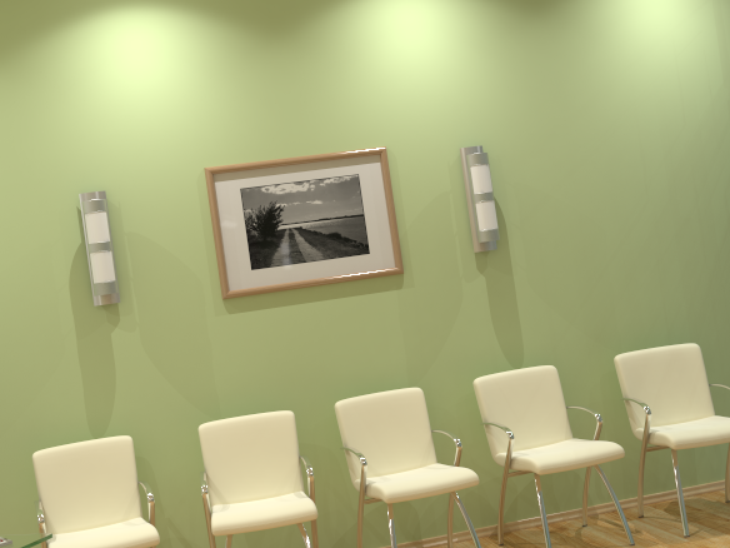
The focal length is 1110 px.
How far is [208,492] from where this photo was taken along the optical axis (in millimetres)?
5224

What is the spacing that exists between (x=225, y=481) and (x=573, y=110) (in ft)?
9.26

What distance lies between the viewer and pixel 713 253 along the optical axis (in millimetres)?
6507

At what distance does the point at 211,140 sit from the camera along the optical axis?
5812 millimetres

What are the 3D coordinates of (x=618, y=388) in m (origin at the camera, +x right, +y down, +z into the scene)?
(1.42, 0.64, 6.34)

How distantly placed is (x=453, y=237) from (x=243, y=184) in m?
1.19

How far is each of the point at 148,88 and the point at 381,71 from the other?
127 centimetres

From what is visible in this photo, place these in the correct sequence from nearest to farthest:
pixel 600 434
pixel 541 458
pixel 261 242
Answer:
1. pixel 541 458
2. pixel 261 242
3. pixel 600 434

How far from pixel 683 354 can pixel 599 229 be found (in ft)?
2.71

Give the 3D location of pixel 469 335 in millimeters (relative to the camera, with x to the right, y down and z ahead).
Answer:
(571, 339, 6132)

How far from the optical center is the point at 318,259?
5.93 meters

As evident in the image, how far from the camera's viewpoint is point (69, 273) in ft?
18.4

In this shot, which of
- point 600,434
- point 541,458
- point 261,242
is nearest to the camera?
point 541,458

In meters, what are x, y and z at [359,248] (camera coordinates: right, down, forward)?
(-0.03, -0.14, 5.99)

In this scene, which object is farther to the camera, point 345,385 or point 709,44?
point 709,44

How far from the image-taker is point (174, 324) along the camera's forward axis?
5.74 m

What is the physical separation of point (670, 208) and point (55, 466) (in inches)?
145

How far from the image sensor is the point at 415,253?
607 centimetres

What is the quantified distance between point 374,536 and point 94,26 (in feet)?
10.1

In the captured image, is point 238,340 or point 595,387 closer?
point 238,340

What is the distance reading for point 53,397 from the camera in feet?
18.3

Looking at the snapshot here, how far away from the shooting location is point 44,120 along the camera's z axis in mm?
5602

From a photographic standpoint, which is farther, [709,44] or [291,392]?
[709,44]
